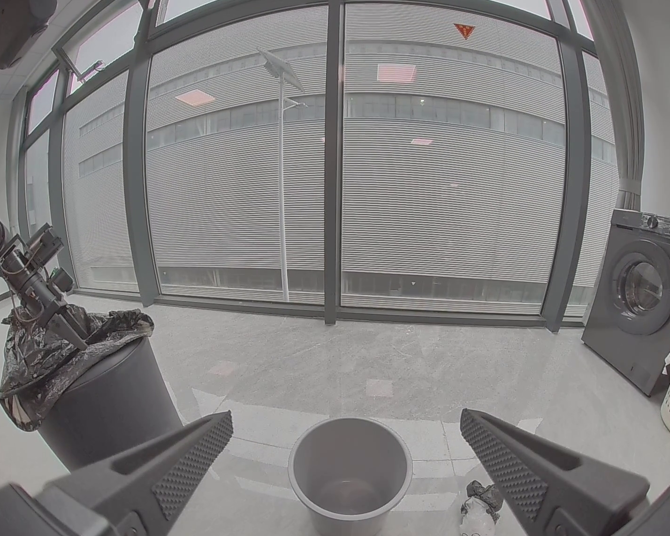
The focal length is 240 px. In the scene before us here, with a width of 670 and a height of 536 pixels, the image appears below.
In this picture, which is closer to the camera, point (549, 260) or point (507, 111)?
point (507, 111)

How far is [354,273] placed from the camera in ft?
4.793

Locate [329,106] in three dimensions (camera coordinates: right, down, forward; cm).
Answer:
(-3.4, -84.1, 114.9)

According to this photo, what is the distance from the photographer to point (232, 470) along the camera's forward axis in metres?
0.516

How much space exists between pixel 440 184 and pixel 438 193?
5.4cm

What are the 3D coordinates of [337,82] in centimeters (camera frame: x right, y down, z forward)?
(0.5, -97.2, 111.2)

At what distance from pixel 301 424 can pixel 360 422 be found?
34.6cm

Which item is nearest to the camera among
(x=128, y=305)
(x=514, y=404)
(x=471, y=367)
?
(x=514, y=404)

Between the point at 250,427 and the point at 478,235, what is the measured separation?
58.37 inches

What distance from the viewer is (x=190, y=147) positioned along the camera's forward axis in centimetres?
140.4

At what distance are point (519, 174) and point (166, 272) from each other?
250.5cm

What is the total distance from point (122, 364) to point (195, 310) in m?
1.410

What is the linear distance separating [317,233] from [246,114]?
0.865 metres

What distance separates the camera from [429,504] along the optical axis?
0.415m

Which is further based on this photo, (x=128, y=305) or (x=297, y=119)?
(x=128, y=305)

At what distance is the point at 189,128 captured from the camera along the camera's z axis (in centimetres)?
137.2

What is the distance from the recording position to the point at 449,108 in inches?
45.27

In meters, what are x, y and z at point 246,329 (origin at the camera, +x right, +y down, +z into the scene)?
(-0.519, 0.354, 1.345)

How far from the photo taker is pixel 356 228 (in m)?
1.389

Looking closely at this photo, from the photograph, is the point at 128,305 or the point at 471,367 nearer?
the point at 471,367

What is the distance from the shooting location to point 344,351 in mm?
1140

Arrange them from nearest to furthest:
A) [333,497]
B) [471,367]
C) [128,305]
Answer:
[333,497] < [471,367] < [128,305]

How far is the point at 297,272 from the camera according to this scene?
1.523 meters
